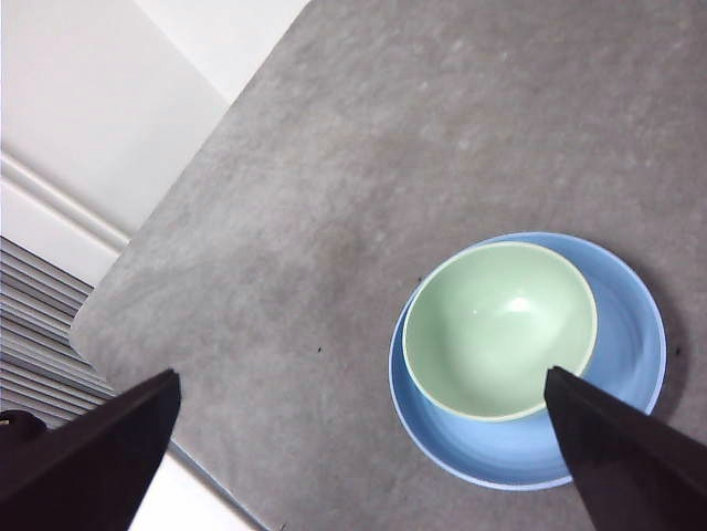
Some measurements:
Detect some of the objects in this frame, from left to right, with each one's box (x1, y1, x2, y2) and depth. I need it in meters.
- blue plate: [389, 232, 666, 490], 0.345 m
- light green bowl: [403, 242, 598, 421], 0.408 m

